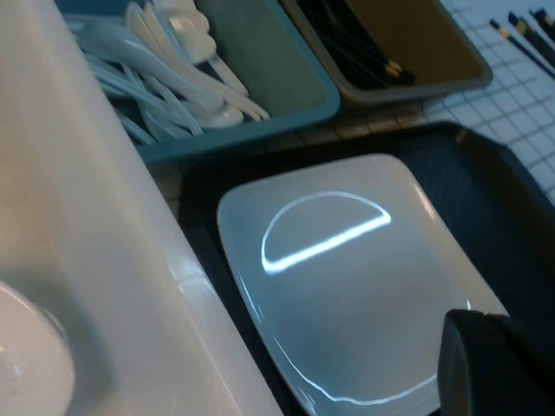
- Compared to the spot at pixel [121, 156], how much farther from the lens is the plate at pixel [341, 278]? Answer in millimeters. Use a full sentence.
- Relative to the spot at pixel [121, 156], the plate at pixel [341, 278] is further back by 176mm.
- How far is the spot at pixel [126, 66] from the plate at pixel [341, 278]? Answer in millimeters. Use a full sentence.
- A straight line from the spot at pixel [126, 66] to the plate at pixel [341, 278] would be 274mm long.
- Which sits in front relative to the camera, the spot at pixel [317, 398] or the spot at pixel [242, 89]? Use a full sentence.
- Checking the spot at pixel [317, 398] against the spot at pixel [242, 89], the one with less depth is the spot at pixel [317, 398].
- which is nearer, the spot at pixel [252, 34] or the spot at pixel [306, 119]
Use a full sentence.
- Depth-wise, of the spot at pixel [252, 34] and the spot at pixel [306, 119], the nearer is the spot at pixel [306, 119].
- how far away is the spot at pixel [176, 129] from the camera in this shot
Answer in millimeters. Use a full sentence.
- Relative to the camera, the spot at pixel [176, 129] sits at a depth of 473mm.
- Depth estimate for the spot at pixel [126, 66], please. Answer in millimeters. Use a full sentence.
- The depth at the spot at pixel [126, 66] is 482mm.
